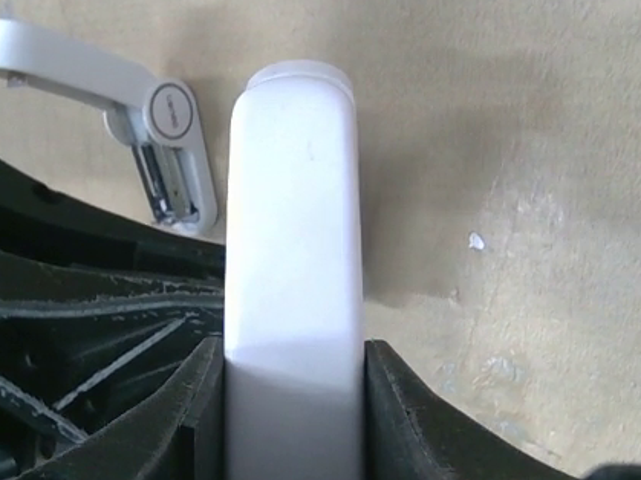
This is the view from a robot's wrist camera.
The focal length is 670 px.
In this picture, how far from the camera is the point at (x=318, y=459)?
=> The depth is 123 millimeters.
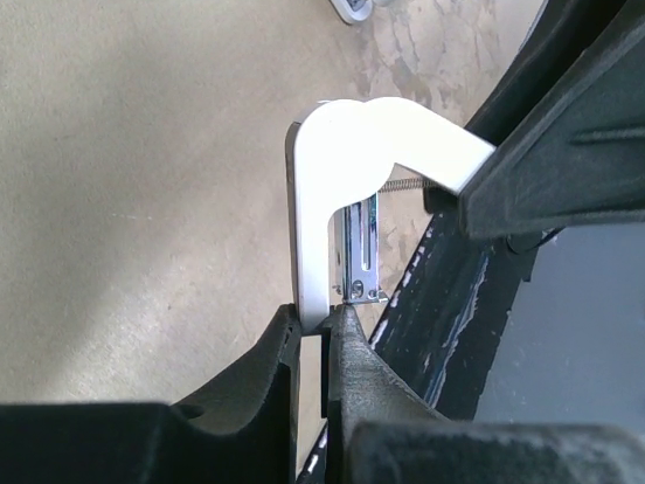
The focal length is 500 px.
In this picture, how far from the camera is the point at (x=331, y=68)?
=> The depth is 300 millimeters.
